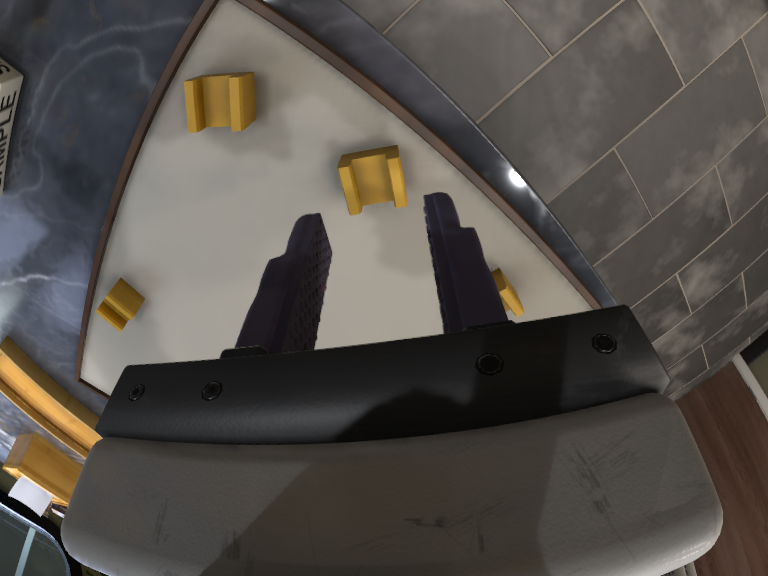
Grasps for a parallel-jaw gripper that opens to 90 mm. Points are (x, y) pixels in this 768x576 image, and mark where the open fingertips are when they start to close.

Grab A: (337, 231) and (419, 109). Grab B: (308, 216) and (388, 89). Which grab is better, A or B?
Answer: A

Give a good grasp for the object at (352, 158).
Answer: [[325, 184], [424, 167]]

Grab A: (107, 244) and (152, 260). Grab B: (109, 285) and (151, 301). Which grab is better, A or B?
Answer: B

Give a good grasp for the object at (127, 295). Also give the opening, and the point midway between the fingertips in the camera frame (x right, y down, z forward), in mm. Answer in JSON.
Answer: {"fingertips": [[107, 269], [150, 314]], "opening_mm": 49, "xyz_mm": [-190, 4, 242]}

